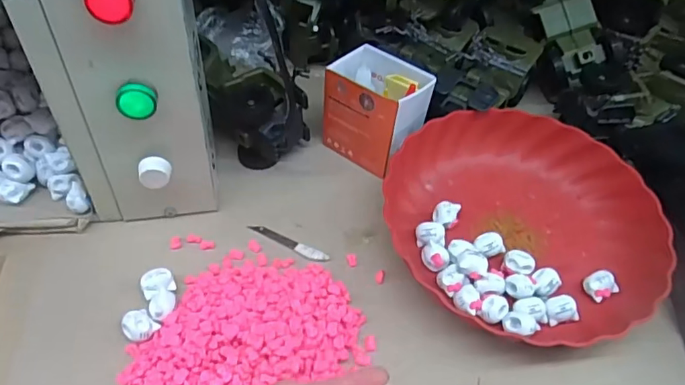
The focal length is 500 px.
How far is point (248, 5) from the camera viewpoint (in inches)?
26.05

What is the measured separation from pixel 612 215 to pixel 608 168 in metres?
0.05

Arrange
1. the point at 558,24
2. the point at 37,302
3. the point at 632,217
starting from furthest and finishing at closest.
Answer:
the point at 558,24
the point at 632,217
the point at 37,302

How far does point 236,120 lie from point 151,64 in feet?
0.47

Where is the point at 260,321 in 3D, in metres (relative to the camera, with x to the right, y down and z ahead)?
(-0.060, 0.095, 0.370)

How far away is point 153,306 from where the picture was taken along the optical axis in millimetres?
399

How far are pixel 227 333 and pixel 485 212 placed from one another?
27.4cm

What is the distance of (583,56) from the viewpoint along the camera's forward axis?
23.34 inches

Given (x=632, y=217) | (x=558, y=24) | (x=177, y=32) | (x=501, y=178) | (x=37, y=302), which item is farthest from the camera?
(x=558, y=24)

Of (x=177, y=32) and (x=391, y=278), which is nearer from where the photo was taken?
(x=177, y=32)

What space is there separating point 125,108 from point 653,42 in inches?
25.09

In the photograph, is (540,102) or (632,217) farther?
(540,102)

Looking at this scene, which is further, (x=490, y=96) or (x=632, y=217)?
(x=490, y=96)

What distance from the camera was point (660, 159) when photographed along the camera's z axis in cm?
49.9

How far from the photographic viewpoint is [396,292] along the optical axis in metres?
0.44

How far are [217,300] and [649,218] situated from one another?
38.0 centimetres

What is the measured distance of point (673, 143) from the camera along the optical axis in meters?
0.49

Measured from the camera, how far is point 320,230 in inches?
18.90

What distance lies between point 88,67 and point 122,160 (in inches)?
3.51

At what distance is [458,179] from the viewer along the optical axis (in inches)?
20.51

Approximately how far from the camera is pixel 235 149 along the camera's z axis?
54.1 centimetres

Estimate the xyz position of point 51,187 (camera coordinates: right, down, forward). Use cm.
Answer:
(-26.1, -0.5, 45.2)

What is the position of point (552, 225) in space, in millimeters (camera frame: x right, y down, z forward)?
(203, 32, 489)
